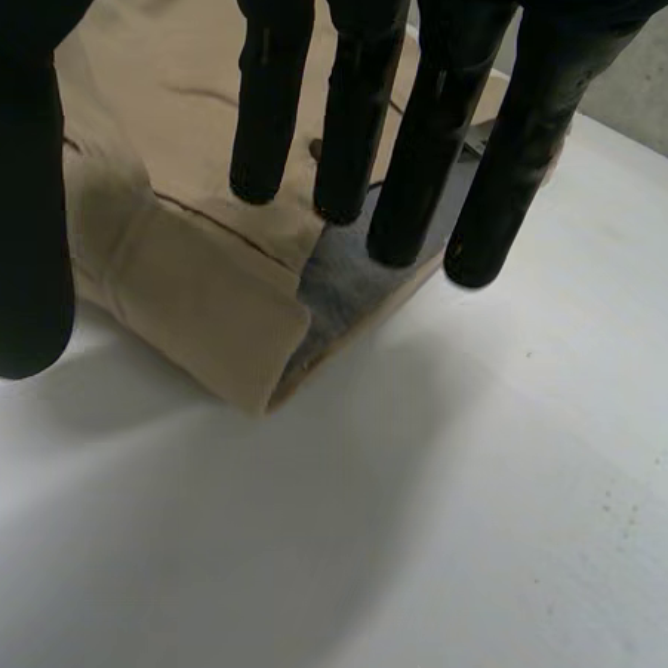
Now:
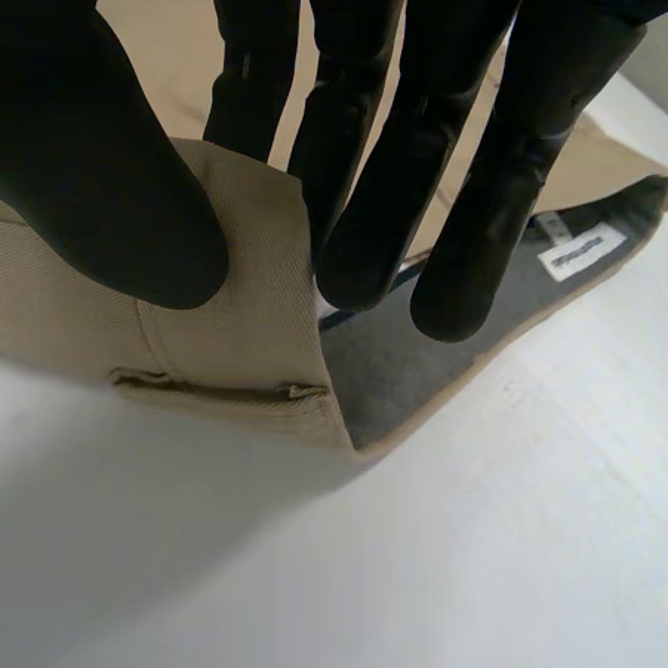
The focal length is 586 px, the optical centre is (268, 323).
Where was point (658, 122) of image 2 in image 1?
[647, 158]
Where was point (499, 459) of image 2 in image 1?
[642, 639]
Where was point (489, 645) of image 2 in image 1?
out of view
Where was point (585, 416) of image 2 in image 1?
out of view
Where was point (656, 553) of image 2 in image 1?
out of view
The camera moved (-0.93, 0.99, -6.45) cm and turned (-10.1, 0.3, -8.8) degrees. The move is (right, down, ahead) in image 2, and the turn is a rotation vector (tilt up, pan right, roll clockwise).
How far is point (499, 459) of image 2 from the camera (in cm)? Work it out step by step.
Match in image 1: (642, 639)
Lens distortion: small
Corrected for the turn = (642, 639) rotated by (10.1, -0.3, 8.8) degrees = (567, 563)
Parallax in y = 563 − 459 = 104 px
Pixels from centre = 563 − 323 = 240 px
Depth = (focal length × move down − pixels from centre × move ahead) ÷ parallax = (586 × 0.99 − 240 × (-6.45)) ÷ 104 = (580.14 − (-1548)) ÷ 104 = 2128.14 ÷ 104 = 20.5 cm
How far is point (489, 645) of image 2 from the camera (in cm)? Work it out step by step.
Match in image 1: out of view, so can't triangulate
Depth by eye ≈ 15.8 cm
